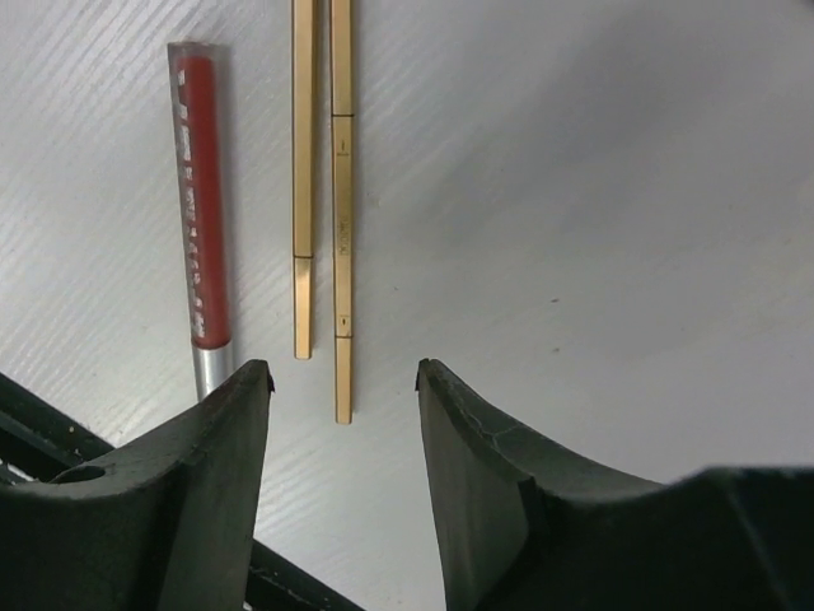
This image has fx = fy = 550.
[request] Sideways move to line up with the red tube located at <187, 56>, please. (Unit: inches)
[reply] 1.6 in to the left, more or less.
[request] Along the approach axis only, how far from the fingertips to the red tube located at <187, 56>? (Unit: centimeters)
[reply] Still 6.0 cm.
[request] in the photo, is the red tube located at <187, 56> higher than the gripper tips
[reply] Yes.
